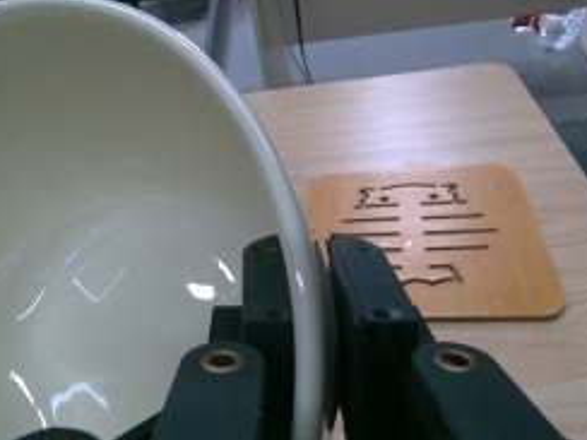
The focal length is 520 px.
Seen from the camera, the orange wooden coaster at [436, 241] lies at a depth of 31 cm.
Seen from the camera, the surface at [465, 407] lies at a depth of 6 cm.
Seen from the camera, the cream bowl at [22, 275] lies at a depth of 18 cm.
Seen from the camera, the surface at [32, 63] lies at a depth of 15 cm.
